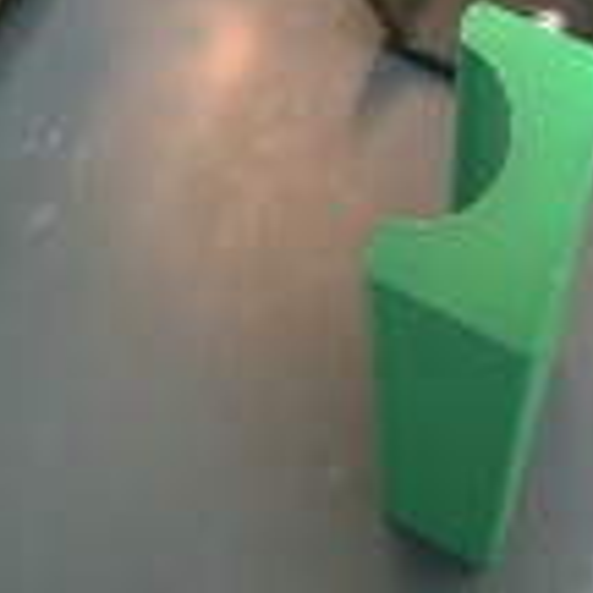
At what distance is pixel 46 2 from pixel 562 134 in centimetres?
23.5

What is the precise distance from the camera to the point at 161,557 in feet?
0.827

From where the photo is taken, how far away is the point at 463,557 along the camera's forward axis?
0.788ft

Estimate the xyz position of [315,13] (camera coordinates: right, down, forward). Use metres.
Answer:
(0.007, -0.081, 0.324)

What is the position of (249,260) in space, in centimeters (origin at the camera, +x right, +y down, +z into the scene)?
(-1.5, -0.9, 28.6)

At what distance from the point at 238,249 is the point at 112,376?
1.93 inches

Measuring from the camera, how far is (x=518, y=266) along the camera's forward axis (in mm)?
160

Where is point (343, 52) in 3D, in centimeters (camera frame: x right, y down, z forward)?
(1.7, -6.8, 31.5)

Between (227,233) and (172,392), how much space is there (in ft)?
0.147

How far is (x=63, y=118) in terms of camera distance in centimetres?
31.6

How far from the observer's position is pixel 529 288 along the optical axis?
0.158 m

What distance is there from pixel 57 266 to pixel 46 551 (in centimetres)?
7.1

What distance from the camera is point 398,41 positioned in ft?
1.022

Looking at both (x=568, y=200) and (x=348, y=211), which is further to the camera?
(x=348, y=211)

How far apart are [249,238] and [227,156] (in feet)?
0.090

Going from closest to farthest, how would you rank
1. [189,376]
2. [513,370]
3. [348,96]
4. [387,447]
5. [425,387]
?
[513,370] → [425,387] → [387,447] → [189,376] → [348,96]

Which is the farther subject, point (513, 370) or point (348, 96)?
point (348, 96)

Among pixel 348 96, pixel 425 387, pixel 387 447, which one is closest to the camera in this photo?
pixel 425 387

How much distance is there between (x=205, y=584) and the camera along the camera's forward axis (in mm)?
248

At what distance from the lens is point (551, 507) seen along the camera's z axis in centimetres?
24.4

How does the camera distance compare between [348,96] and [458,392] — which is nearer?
[458,392]

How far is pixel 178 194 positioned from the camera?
0.299 m

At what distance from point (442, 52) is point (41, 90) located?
0.146 m
